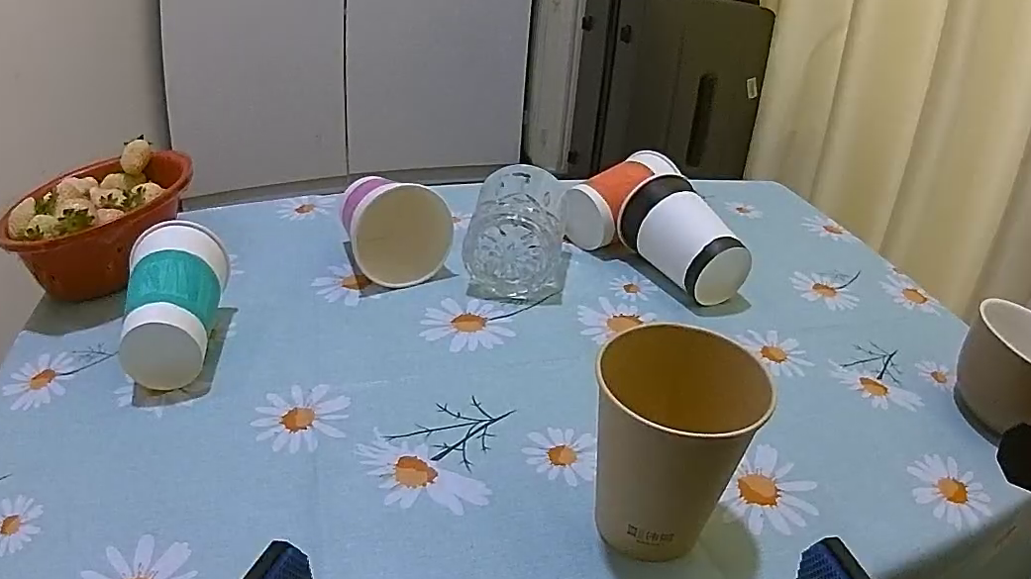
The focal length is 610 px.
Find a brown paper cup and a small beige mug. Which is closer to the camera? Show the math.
Brown paper cup: at (684, 400), depth: about 26.7 cm
Small beige mug: at (1014, 378), depth: about 31.9 cm
Compare the depths: 26.7 < 31.9
Closer to the camera: brown paper cup
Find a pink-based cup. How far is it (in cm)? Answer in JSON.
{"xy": [398, 226], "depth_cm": 40.4}
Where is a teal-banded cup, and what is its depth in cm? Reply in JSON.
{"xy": [178, 275], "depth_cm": 31.0}
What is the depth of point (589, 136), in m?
1.398
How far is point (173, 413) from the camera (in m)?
0.302
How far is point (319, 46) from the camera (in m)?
1.331
